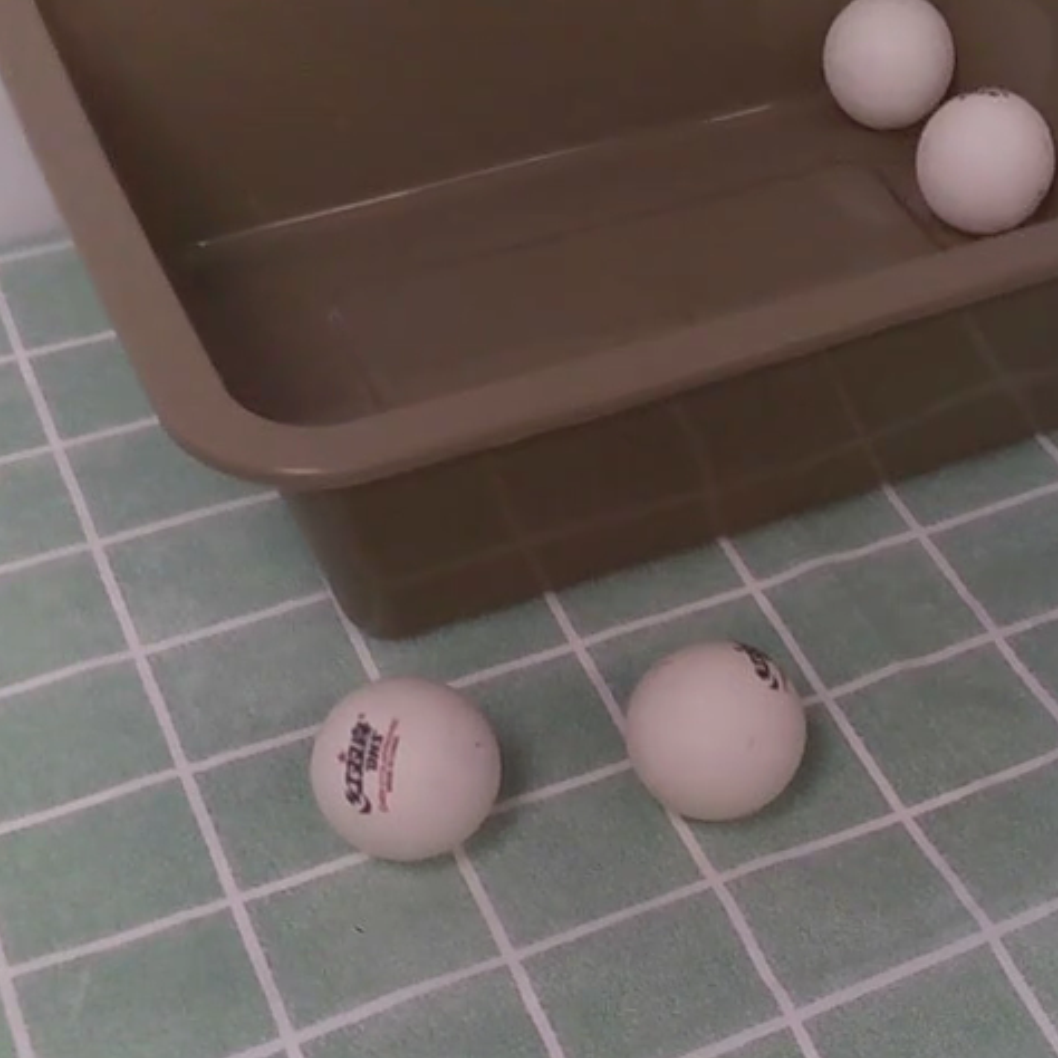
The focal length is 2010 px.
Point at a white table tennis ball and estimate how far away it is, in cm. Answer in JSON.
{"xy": [715, 726], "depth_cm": 42.6}
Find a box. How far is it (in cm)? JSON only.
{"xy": [545, 297], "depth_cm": 56.8}
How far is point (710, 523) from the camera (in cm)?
49.9
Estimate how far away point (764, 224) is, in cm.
59.8
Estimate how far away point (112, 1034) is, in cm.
40.7
